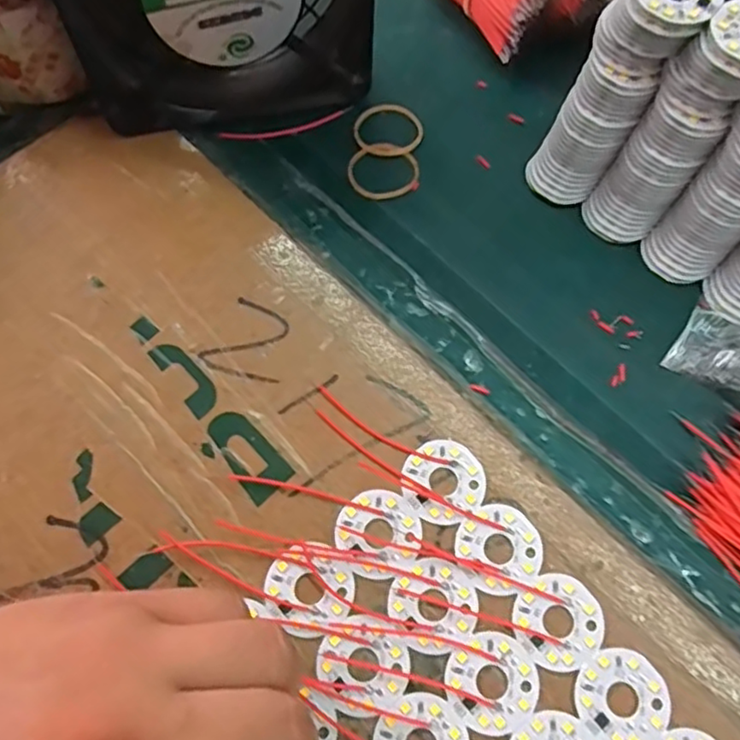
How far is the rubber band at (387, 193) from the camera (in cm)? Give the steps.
Edges: (346, 174), (419, 174)
Physical span: about 3.3 cm
Span in the image = 419 - 346 = 73 px
Focal length: about 640 px
Distance from the camera = focal length * physical span / span in the image = 640 * 3.3 / 73 = 28.9 cm
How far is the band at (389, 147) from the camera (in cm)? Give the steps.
Edges: (353, 131), (423, 131)
Physical span: about 3.3 cm
Span in the image = 423 - 353 = 70 px
Distance from the camera = focal length * physical span / span in the image = 640 * 3.3 / 70 = 30.2 cm
